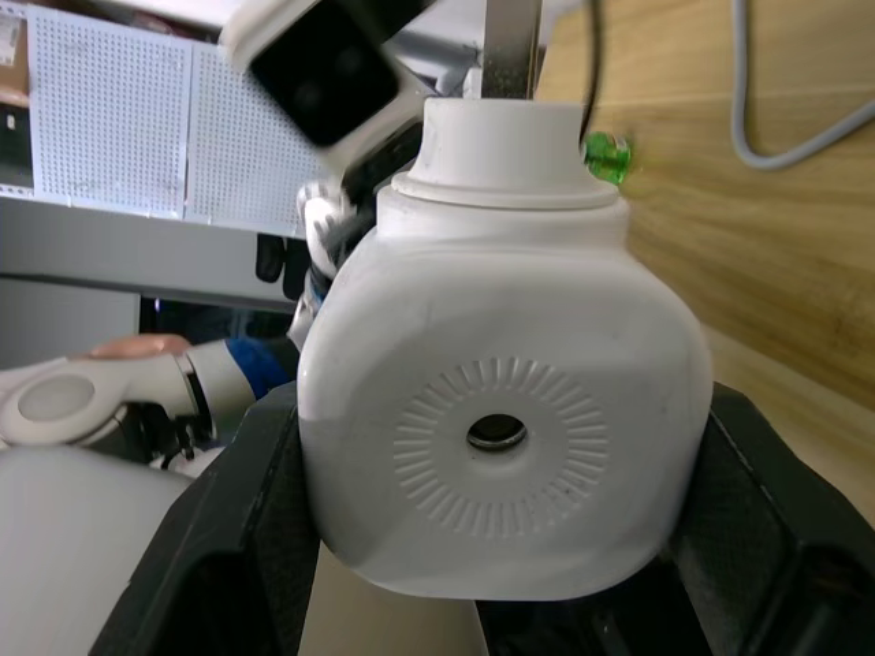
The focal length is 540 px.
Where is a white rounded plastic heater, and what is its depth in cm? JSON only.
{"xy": [506, 379], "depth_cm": 7.1}
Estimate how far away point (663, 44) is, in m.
0.400
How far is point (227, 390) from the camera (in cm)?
33.0
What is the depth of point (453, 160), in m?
0.071
